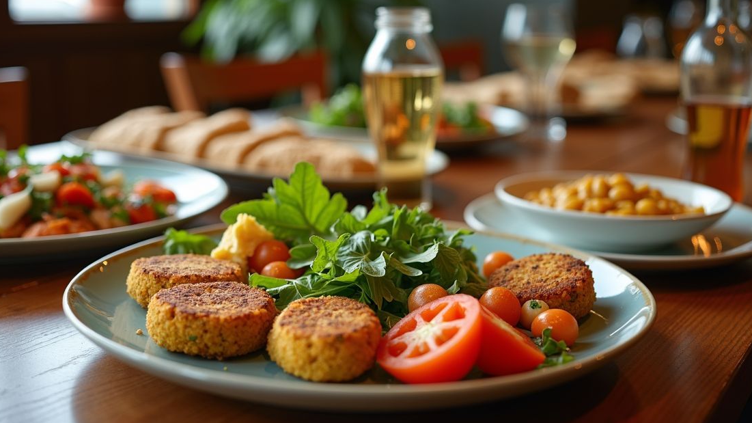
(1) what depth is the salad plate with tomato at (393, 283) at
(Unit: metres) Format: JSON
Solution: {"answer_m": 0.703}
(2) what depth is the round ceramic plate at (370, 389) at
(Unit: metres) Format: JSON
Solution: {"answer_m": 0.609}
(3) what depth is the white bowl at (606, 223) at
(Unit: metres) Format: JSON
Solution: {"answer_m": 0.839}
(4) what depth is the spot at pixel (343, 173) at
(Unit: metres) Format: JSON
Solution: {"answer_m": 1.055}
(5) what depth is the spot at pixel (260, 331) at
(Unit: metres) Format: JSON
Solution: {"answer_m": 0.663}
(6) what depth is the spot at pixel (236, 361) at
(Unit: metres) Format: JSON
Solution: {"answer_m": 0.661}
